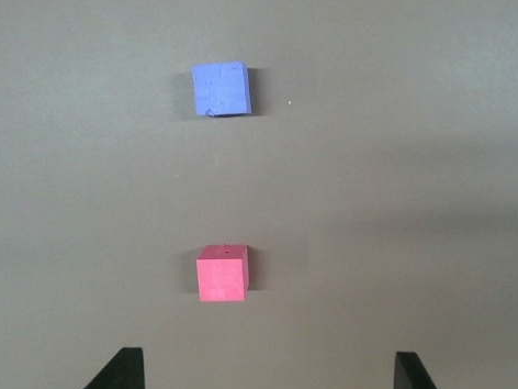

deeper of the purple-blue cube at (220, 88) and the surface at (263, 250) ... The surface at (263, 250)
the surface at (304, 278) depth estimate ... 61.4 cm
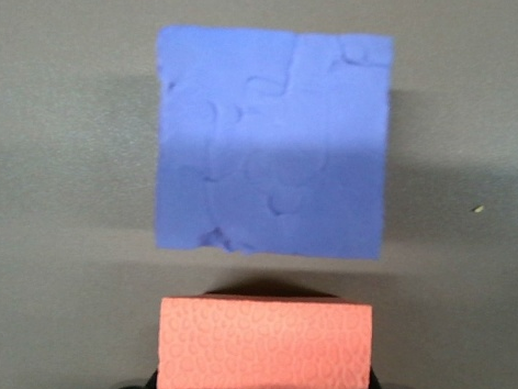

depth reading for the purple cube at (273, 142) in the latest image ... 11.4 cm
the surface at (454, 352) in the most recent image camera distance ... 17.1 cm
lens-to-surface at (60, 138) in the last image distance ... 17.9 cm
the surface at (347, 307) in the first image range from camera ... 61.7 cm
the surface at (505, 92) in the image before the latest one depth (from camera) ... 54.6 cm
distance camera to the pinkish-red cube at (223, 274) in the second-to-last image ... 56.2 cm
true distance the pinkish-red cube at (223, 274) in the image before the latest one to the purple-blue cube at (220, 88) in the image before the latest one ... 23.5 cm
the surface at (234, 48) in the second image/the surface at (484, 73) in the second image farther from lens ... The surface at (484, 73) in the second image
